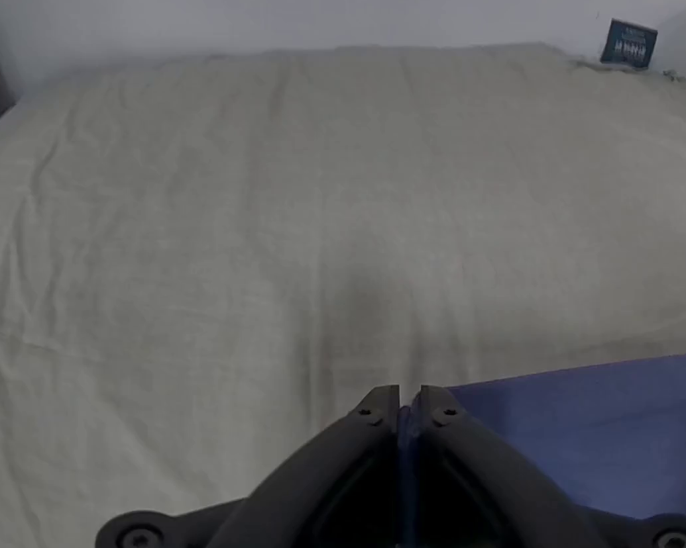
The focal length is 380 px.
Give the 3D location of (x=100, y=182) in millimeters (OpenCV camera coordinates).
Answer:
(-349, -115, 459)

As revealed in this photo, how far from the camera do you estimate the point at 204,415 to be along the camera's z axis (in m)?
0.278

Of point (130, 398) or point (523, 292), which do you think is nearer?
point (130, 398)

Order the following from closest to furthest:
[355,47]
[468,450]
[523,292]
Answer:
[468,450], [523,292], [355,47]

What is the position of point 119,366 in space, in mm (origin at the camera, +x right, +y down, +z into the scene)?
(-204, 88, 303)

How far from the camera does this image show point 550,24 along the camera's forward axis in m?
0.681

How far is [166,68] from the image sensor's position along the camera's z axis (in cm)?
71.2

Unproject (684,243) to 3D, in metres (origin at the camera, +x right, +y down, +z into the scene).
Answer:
(0.414, -0.025, 0.328)

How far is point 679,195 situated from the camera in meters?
0.373

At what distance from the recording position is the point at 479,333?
30.2 cm

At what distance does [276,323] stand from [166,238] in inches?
6.71

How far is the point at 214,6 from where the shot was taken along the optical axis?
70.5cm

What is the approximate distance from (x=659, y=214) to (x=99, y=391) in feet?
2.133

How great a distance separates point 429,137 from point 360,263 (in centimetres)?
23.1

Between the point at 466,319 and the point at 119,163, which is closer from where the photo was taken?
the point at 466,319

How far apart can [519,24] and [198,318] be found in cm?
91.4

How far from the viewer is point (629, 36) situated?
656 millimetres

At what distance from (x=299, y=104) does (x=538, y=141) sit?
1.206ft

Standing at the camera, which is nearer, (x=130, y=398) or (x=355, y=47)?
(x=130, y=398)

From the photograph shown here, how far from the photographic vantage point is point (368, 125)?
49.7 centimetres

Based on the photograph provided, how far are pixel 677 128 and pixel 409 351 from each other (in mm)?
684

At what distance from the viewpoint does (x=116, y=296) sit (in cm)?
34.5

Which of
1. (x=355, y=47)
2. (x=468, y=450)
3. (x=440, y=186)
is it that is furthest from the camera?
(x=355, y=47)
